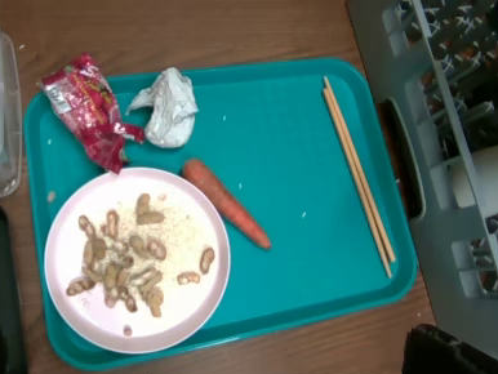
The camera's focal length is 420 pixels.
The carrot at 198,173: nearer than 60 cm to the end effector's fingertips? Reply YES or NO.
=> YES
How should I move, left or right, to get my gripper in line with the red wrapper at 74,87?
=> left
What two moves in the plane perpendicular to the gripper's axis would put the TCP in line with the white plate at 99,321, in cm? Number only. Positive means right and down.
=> [-10.8, 23.0]
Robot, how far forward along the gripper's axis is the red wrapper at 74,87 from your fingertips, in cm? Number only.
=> 37.0
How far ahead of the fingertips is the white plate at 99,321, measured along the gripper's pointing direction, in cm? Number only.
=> 24.9
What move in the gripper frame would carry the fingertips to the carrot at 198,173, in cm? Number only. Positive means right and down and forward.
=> [-1.0, 10.7, 34.1]
